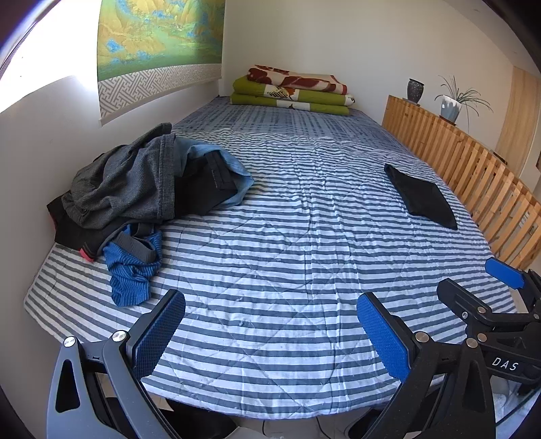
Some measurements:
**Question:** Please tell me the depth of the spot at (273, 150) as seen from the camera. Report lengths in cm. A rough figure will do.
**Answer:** It's 71 centimetres away.

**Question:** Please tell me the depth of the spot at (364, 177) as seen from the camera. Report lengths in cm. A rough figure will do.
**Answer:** It's 62 centimetres away.

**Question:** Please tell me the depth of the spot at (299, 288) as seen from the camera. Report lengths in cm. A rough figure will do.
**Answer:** It's 34 centimetres away.

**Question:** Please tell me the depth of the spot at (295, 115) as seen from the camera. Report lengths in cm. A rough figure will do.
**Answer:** It's 118 centimetres away.

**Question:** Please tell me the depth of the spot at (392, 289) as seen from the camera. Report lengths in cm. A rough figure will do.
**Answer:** It's 34 centimetres away.

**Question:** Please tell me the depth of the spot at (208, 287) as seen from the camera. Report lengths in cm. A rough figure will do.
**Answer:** It's 33 centimetres away.

